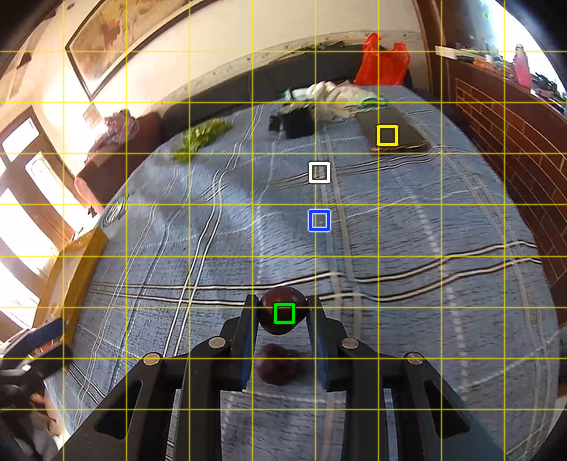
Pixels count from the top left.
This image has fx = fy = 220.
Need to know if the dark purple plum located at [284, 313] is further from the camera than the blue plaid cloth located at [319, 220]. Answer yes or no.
no
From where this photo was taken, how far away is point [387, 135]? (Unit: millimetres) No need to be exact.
240
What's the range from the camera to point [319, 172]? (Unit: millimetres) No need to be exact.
250
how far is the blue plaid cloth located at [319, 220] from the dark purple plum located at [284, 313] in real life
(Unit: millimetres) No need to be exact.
117
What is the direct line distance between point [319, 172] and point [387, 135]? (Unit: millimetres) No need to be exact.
115
